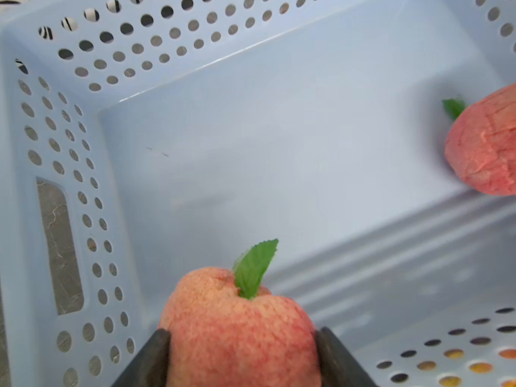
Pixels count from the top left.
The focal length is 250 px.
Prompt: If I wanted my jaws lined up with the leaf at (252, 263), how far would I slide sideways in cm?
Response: right: 0.5 cm

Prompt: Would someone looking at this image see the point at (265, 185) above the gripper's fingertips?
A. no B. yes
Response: B

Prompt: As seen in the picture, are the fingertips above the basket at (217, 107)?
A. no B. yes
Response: A

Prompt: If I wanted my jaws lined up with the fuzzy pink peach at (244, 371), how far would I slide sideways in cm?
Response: right: 0.1 cm

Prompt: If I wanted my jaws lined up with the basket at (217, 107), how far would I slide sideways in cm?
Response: left: 2.0 cm

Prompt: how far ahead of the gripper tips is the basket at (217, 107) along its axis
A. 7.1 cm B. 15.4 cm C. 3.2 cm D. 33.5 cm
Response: B

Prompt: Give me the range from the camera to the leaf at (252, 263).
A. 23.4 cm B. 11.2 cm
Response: B

